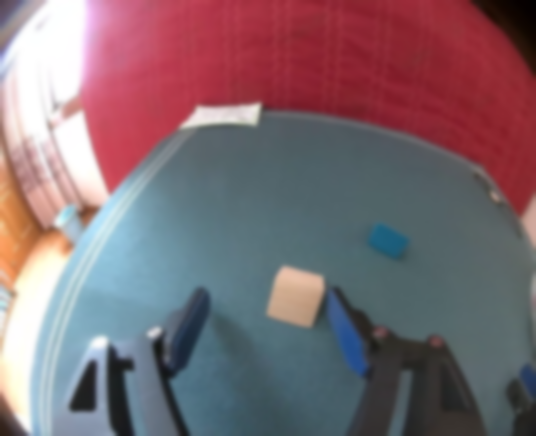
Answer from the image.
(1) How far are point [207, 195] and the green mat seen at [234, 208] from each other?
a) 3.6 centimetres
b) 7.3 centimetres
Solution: a)
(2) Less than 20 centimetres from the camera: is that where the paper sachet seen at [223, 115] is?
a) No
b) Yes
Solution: a)
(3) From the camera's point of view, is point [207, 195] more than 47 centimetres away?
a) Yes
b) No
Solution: b)
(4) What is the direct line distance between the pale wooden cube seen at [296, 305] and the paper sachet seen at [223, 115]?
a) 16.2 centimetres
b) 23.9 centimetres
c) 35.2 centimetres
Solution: c)
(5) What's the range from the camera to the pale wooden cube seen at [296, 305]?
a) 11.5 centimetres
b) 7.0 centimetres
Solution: a)
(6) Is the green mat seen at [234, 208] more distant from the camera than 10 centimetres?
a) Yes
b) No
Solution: a)
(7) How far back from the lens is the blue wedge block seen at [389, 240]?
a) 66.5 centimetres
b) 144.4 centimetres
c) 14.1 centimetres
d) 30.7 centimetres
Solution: c)
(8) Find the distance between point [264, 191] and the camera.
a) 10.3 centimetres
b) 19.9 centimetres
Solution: b)
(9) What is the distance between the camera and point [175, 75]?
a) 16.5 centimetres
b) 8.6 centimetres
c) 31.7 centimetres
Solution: c)
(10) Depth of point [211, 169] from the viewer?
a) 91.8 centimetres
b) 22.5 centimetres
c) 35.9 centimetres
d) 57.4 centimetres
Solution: b)
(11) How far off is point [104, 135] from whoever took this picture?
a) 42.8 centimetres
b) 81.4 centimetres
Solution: a)
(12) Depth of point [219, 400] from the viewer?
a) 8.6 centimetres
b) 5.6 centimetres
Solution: a)
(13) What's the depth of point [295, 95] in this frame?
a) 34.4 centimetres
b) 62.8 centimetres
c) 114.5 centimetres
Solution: a)
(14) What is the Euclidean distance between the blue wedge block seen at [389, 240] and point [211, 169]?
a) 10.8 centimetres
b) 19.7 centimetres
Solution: b)
